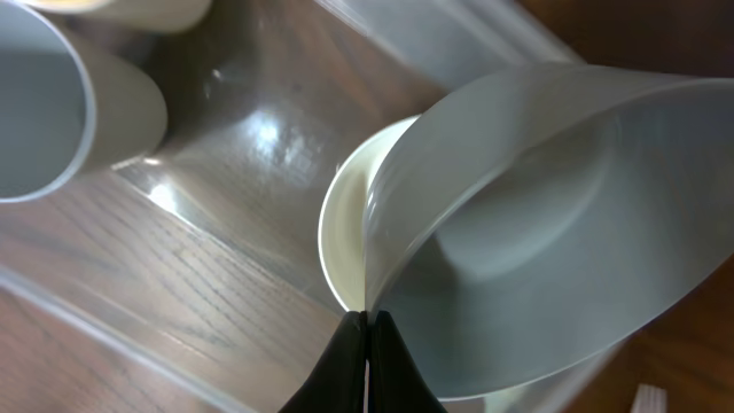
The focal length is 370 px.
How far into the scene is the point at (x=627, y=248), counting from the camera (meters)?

0.142 m.

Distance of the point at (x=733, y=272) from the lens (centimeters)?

25.7 cm.

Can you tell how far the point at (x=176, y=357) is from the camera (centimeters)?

25.5 cm.

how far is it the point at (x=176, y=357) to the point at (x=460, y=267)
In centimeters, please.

21.1 cm.

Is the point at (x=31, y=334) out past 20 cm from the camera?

Yes.

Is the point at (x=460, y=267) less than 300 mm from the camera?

Yes.

